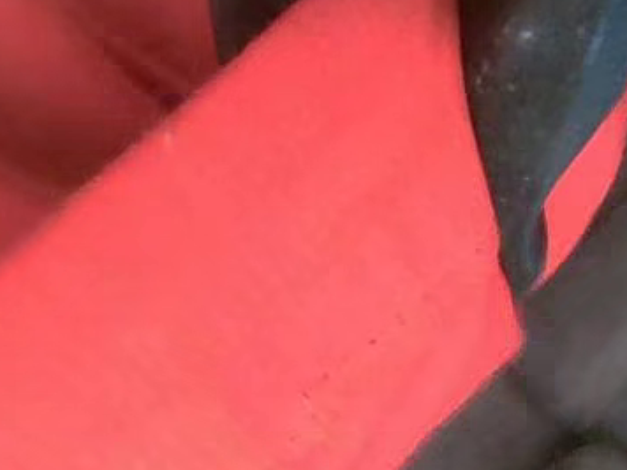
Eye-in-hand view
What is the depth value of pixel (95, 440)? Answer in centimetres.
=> roughly 6.2 cm
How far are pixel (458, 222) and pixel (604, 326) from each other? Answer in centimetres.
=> roughly 74.7 cm
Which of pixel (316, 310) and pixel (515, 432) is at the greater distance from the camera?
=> pixel (515, 432)
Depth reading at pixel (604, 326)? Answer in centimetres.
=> roughly 73.9 cm
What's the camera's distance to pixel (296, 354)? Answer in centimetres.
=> roughly 6.2 cm
